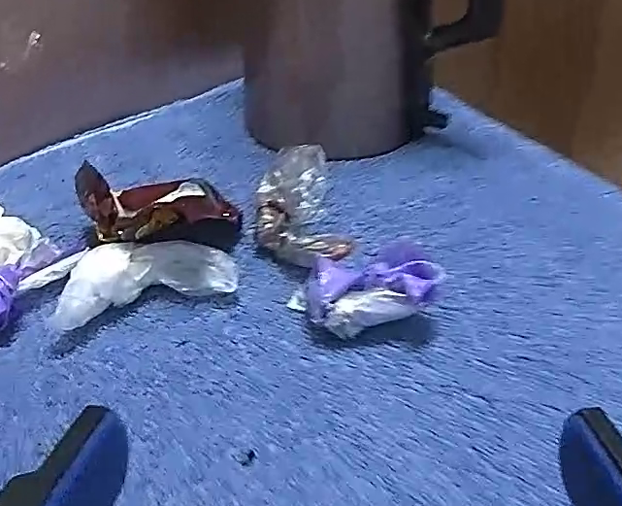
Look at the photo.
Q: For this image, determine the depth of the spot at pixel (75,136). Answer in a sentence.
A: Measured from the camera, the spot at pixel (75,136) is 50.1 centimeters away.
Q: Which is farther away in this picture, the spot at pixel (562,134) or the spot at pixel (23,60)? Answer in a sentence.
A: When the spot at pixel (562,134) and the spot at pixel (23,60) are compared by camera distance, the farther is the spot at pixel (562,134).
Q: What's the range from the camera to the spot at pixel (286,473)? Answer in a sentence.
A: Looking through the camera, the spot at pixel (286,473) is about 24.3 centimeters away.
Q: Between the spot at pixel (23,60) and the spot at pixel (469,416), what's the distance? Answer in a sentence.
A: The actual distance between the spot at pixel (23,60) and the spot at pixel (469,416) is close to 42.5 centimeters.
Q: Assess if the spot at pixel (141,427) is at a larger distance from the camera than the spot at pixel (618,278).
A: No.
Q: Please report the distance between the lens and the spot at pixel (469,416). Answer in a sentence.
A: In camera coordinates, the spot at pixel (469,416) has a depth of 26.1 centimeters.
